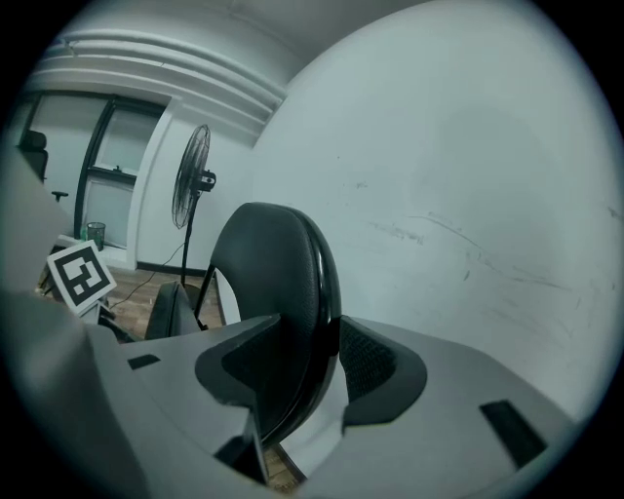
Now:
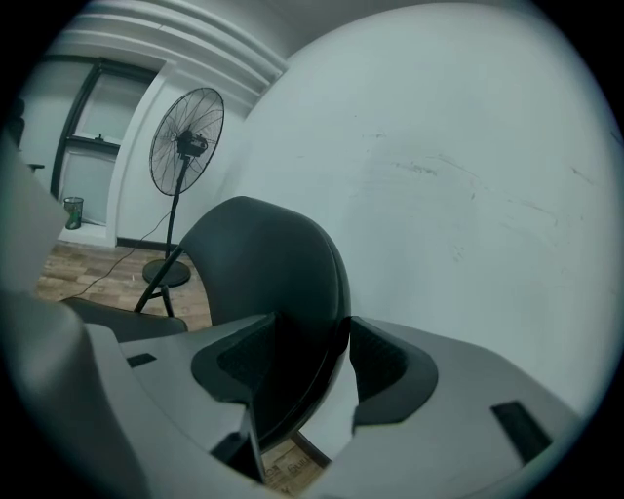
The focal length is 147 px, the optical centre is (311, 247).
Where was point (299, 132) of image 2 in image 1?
[290, 173]
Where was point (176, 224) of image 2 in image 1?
[190, 252]
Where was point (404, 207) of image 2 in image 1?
[378, 281]
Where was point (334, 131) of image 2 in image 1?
[318, 176]
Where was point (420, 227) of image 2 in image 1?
[394, 309]
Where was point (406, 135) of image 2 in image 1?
[389, 185]
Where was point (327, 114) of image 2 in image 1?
[313, 154]
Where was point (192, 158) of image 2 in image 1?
[201, 192]
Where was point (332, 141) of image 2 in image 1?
[316, 189]
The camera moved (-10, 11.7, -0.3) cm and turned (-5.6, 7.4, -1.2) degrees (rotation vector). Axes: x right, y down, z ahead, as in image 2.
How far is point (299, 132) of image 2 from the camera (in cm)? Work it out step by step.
Same point in image 1: (290, 173)
Lens distortion: too large to triangulate
Depth: about 51.2 cm
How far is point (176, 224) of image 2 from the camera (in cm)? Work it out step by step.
Same point in image 1: (190, 252)
Lens distortion: too large to triangulate
Depth: about 117.4 cm
